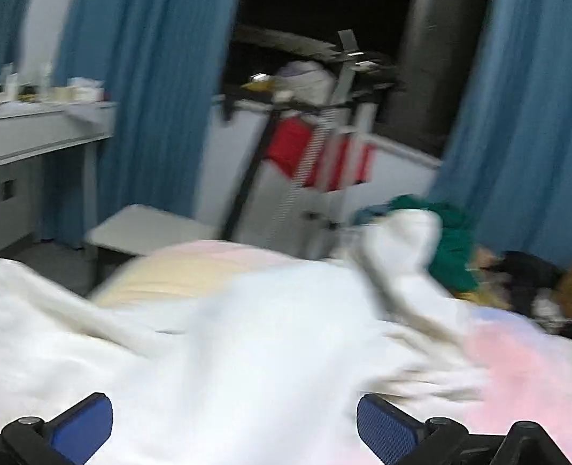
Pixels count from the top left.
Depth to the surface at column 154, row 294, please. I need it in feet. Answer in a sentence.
The distance from the camera to the surface at column 154, row 294 is 1.8 ft.
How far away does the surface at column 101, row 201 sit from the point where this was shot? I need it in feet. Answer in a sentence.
The z-distance from the camera to the surface at column 101, row 201 is 6.3 ft.
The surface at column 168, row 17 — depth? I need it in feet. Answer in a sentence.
The surface at column 168, row 17 lies at roughly 5.6 ft from the camera.
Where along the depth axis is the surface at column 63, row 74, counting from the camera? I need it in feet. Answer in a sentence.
The surface at column 63, row 74 lies at roughly 5.6 ft from the camera.
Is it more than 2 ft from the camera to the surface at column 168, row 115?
Yep
